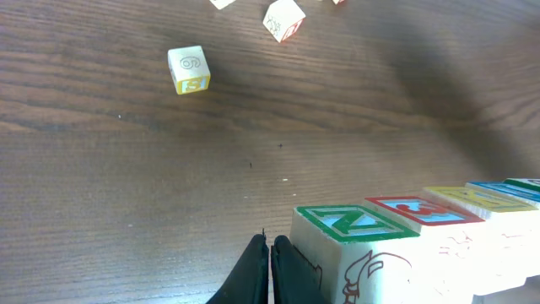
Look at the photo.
Pixel (391, 243) sits 0.070 m from the camera.
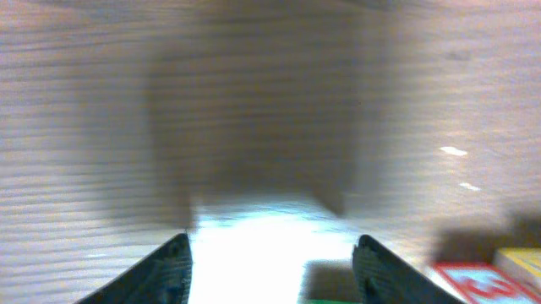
Pixel (87, 223) sits 0.103 m from the camera.
